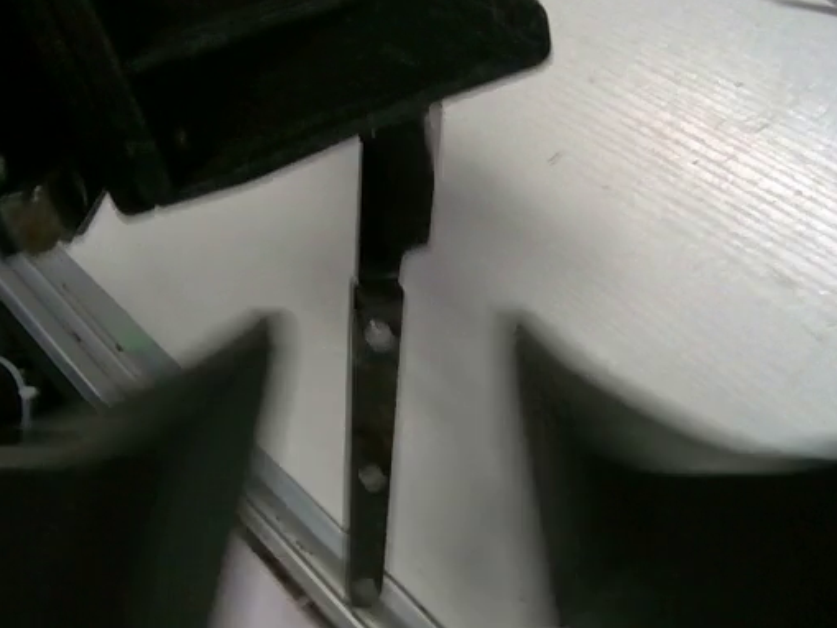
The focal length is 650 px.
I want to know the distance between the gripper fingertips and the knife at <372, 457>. 0.036 metres
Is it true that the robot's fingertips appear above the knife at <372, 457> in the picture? yes
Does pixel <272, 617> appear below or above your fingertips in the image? below
